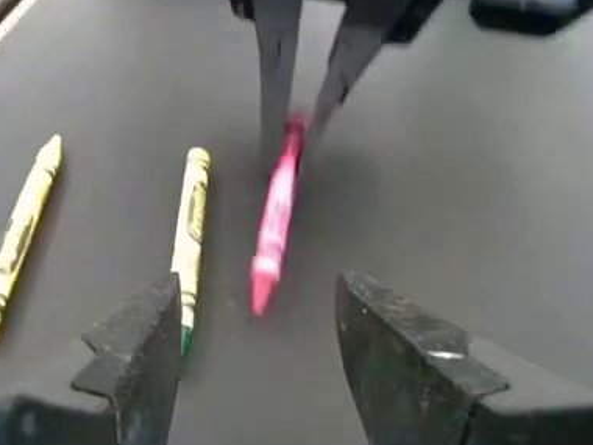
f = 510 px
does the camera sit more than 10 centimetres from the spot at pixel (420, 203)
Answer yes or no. Yes.
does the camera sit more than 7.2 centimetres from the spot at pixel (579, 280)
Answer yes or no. Yes.
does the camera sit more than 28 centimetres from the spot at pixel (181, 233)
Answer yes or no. No.
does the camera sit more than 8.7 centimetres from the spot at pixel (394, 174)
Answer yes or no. Yes.
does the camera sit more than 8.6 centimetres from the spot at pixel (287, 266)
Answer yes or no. Yes.
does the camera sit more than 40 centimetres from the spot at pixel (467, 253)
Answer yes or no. No.
